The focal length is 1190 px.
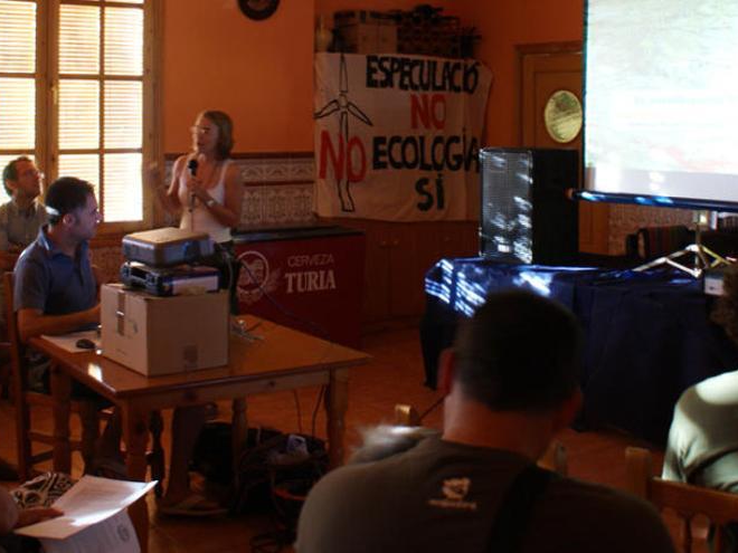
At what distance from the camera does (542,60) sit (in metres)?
8.13

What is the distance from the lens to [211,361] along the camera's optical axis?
3.75 meters

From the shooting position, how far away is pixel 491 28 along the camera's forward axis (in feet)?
27.7

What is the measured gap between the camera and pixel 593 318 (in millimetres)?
5488

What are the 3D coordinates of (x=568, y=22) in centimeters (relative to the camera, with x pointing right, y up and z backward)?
(132, 168, -786)

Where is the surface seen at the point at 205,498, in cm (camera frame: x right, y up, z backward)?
(-62, -85, -451)

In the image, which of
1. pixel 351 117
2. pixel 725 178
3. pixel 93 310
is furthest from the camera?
pixel 351 117

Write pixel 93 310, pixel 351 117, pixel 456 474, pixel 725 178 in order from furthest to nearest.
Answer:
pixel 351 117
pixel 725 178
pixel 93 310
pixel 456 474

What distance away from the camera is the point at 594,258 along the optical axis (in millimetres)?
6525

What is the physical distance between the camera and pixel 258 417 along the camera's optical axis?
5877 millimetres

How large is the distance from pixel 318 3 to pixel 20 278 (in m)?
4.14

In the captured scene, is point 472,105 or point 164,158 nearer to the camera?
point 164,158

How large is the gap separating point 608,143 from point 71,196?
10.0ft

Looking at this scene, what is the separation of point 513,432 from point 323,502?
0.27 meters

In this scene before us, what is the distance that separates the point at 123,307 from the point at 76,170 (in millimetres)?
3165

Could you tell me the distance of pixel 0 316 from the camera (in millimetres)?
6008

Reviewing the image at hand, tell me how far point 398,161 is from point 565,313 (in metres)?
6.59

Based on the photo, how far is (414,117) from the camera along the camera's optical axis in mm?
8121

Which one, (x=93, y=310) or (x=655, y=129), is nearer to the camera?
(x=93, y=310)

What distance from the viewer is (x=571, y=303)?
18.2ft

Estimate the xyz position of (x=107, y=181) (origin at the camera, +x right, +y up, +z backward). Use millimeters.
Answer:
(-1507, 549, -6840)

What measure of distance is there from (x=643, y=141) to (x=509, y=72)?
2.45 metres

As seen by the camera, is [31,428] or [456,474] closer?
[456,474]
